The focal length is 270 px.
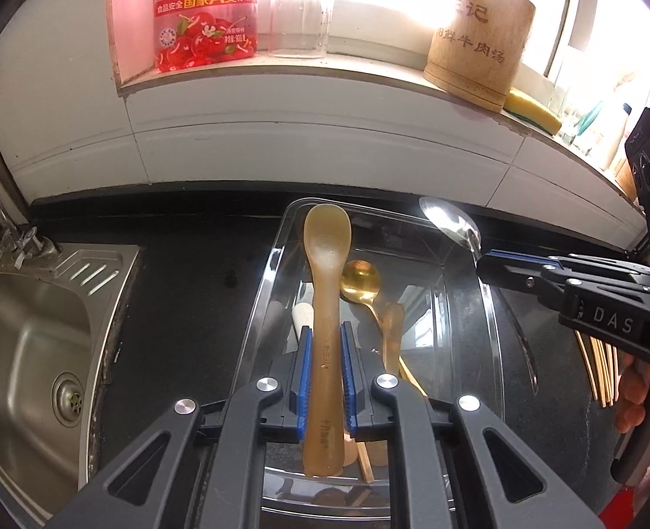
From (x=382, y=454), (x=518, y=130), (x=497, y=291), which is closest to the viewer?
(x=382, y=454)

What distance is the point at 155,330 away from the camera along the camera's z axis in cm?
20.8

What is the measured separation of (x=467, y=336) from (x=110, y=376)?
34.9 cm

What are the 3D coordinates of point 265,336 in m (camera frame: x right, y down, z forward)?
(-0.044, 0.054, 0.190)

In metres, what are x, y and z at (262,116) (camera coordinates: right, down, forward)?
(-0.060, -0.142, 0.222)

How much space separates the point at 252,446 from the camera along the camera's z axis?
0.174ft

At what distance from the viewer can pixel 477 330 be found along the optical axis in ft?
0.711

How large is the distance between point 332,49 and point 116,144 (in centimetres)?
27.6

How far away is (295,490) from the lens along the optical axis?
0.476 feet

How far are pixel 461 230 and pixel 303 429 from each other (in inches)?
5.87

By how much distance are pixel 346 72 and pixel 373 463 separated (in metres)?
0.326

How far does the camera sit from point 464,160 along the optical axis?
25.9 centimetres

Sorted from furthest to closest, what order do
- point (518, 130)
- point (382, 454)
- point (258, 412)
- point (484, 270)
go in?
point (518, 130), point (382, 454), point (484, 270), point (258, 412)

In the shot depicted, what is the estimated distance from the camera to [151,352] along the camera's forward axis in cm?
19.6

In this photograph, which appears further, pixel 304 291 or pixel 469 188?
pixel 469 188

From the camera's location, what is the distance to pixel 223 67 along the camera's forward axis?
0.175 m

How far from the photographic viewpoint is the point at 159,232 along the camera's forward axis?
0.275m

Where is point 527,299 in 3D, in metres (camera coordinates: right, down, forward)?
(0.273, 0.047, 0.279)

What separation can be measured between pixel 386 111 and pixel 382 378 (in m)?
0.234

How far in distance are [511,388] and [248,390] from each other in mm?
277

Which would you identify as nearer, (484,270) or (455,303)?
(484,270)

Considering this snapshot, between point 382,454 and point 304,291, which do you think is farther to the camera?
point 304,291

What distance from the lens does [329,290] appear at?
130mm
